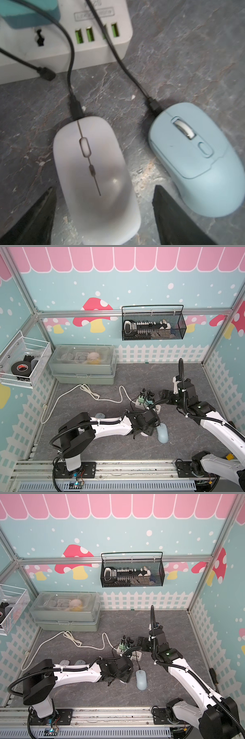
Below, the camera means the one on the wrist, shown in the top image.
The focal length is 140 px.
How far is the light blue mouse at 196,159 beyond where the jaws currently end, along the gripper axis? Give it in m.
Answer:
0.023 m
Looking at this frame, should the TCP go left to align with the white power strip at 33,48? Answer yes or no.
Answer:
yes
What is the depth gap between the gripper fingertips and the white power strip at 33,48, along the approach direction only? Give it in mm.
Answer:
58 mm
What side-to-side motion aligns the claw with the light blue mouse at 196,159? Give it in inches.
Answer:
right: 3.0 in
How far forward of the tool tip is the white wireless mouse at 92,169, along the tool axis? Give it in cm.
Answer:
2.0 cm
